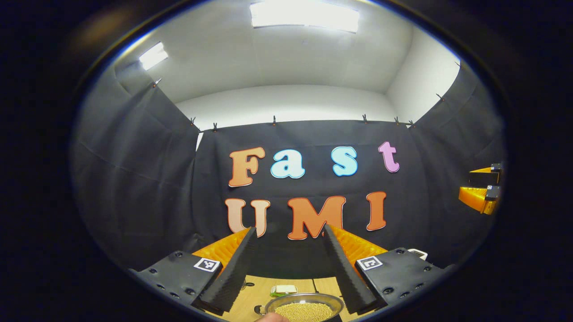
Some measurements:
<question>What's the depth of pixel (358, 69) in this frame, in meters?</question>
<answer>1.570 m</answer>
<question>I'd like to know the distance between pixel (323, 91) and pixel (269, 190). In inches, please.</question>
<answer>82.0 in</answer>
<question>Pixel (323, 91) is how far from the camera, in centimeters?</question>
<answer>203.5 cm</answer>
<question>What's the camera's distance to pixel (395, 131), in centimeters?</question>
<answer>87.5 cm</answer>
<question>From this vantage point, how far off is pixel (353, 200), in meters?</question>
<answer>0.709 m</answer>
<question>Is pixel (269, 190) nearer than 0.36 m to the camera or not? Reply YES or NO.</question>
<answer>NO</answer>
